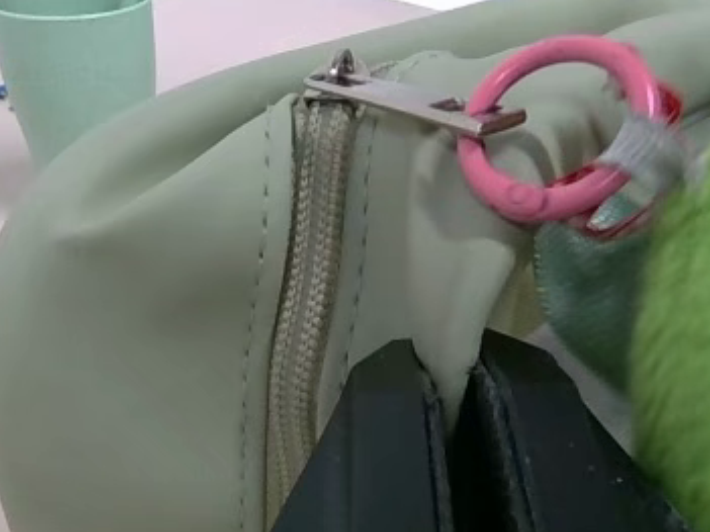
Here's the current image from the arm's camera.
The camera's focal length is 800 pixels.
In this image, the depth of the pink clasp at pixel [567, 138] is roughly 10 cm.
In camera coordinates, pixel [346, 5] has a depth of 79 cm.
Measured from the camera, the farther of pixel [63, 316] and pixel [607, 450] is pixel [63, 316].
